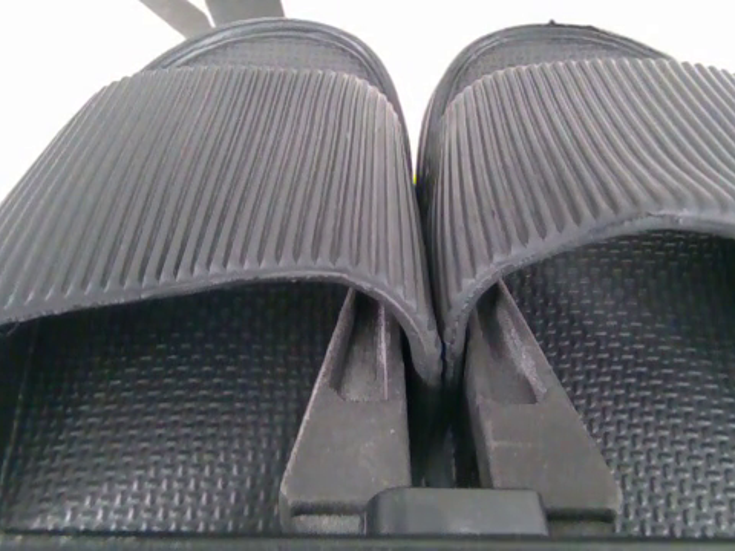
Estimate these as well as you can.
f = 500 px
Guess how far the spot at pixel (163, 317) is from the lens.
Somewhere near 11.4 centimetres.

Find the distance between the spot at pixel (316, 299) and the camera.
Its depth is about 10.9 centimetres.

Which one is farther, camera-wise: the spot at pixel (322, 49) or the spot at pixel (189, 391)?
The spot at pixel (322, 49), it's more distant.

